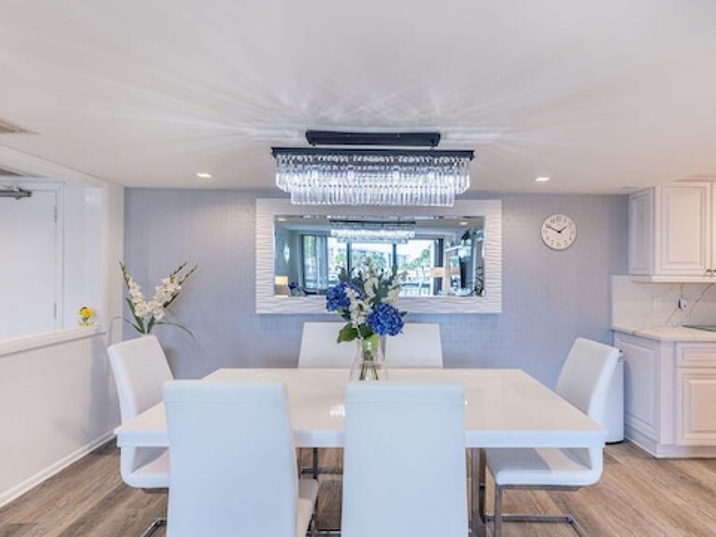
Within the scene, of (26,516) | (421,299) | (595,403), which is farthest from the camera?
(421,299)

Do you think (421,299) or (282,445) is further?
(421,299)

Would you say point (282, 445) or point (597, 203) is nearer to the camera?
point (282, 445)

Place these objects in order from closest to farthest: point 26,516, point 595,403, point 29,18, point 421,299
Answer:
point 29,18, point 595,403, point 26,516, point 421,299

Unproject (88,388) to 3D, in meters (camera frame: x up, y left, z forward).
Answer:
(-0.93, 2.06, 3.56)

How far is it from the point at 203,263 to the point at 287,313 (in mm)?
861

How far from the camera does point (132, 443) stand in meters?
1.79

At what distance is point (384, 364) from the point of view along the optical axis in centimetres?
232

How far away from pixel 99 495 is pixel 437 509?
2.36m

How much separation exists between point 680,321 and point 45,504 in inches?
194

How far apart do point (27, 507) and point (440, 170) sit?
3105mm

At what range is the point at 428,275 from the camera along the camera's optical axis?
12.8 feet

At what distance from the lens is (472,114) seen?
207 centimetres

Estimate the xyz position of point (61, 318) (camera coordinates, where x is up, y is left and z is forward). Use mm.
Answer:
(-413, 2421, 3825)

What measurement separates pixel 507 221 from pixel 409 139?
192 cm

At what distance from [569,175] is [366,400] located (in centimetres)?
259

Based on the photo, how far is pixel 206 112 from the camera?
214 centimetres

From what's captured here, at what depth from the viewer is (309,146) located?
2601 mm

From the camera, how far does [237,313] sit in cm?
402

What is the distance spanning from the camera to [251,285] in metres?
4.03

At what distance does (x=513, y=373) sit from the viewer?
2788 millimetres

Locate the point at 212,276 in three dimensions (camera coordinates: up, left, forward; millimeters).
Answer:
(-75, 1269, 4035)

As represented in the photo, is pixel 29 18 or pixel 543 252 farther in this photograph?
pixel 543 252
